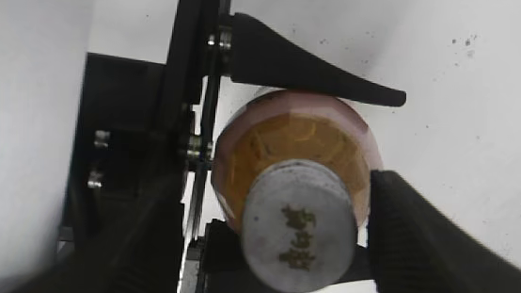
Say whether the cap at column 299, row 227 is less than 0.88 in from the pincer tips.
yes
